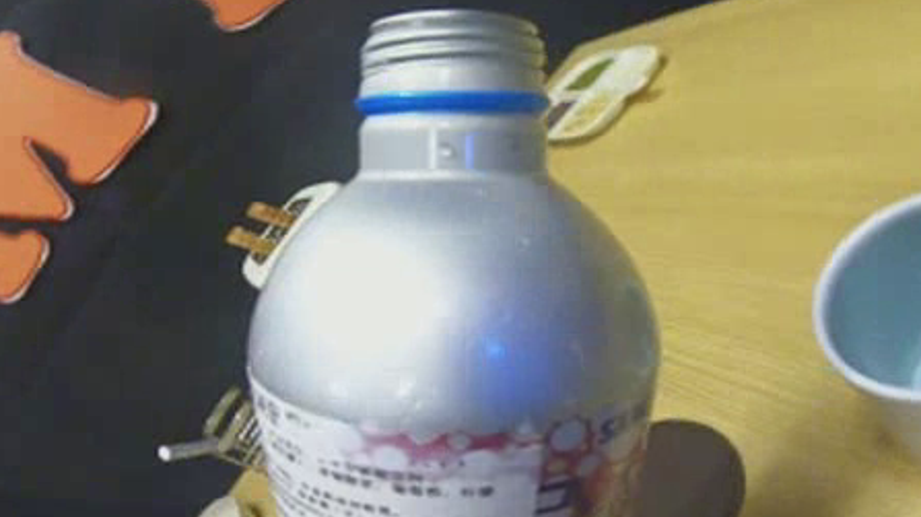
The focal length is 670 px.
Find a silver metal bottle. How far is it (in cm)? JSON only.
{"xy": [458, 355], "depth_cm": 8.1}
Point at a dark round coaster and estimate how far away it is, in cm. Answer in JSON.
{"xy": [695, 468], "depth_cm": 24.7}
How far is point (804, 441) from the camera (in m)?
0.214
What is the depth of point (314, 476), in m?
0.094
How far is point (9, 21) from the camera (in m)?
0.499
